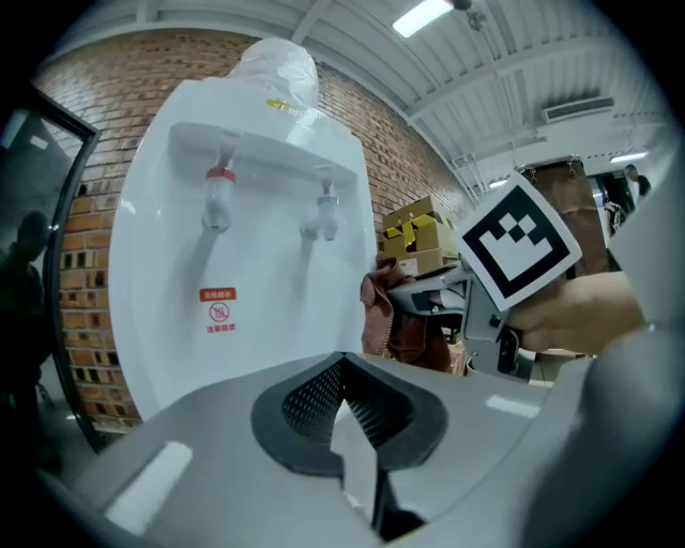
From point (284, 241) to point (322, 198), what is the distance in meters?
0.07

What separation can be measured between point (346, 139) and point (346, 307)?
263mm

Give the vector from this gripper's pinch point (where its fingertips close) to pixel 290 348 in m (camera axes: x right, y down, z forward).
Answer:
(-0.066, 0.032, 0.060)

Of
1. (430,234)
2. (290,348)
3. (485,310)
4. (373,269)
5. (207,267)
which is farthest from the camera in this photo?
(430,234)

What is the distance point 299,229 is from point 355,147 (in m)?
0.18

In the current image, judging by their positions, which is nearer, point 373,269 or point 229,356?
point 229,356

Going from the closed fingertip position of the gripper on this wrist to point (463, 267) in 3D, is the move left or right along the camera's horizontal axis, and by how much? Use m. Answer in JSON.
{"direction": "right", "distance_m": 0.090}

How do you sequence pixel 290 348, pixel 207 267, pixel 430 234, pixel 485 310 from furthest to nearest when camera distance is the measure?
1. pixel 430 234
2. pixel 290 348
3. pixel 207 267
4. pixel 485 310

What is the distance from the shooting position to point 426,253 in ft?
2.02

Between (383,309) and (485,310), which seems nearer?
(485,310)

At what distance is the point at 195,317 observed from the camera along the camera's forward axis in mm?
116

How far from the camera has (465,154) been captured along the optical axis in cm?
211.1

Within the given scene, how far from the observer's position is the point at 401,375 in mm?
72

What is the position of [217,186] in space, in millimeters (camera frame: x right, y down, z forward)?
(-93, -66, 95)

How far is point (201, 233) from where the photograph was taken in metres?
0.13

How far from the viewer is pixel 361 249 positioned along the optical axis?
22.6 centimetres

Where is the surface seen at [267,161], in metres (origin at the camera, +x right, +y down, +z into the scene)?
(-0.092, -0.140, 0.167)

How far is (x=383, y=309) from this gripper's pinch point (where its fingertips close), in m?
0.08

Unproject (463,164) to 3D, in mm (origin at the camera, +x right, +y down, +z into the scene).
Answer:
(2380, -2118, 2313)

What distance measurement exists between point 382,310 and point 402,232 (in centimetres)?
63.3

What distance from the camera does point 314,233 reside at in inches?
8.12

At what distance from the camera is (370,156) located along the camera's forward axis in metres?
0.92

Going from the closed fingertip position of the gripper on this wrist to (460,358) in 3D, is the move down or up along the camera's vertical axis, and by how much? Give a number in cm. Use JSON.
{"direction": "down", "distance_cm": 25.0}

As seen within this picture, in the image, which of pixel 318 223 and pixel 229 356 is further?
pixel 318 223

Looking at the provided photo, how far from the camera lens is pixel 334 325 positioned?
209mm

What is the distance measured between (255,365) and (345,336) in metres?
0.12

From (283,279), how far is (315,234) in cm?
7.3
